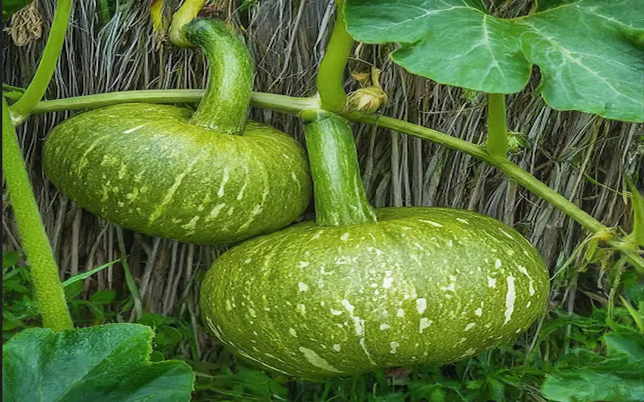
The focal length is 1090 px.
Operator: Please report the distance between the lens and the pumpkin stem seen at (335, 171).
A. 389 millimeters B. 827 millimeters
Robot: B. 827 millimeters
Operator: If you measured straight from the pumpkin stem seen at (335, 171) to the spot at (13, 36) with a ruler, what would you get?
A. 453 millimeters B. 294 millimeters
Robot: B. 294 millimeters
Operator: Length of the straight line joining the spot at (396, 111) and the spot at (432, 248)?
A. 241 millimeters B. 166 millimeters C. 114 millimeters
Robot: B. 166 millimeters
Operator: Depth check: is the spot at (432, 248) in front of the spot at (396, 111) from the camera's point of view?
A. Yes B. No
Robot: A. Yes
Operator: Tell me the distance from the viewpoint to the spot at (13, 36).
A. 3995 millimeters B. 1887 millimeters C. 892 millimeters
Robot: C. 892 millimeters
